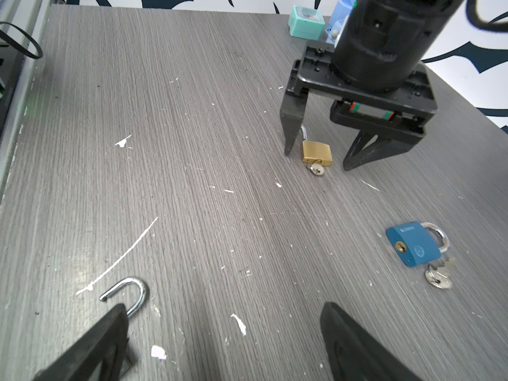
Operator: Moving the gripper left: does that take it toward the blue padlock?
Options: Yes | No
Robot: No
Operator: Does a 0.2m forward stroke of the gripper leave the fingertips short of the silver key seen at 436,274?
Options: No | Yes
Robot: No
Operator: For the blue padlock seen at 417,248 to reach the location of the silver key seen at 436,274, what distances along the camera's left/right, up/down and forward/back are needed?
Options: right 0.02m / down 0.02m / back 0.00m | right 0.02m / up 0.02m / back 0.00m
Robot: right 0.02m / down 0.02m / back 0.00m
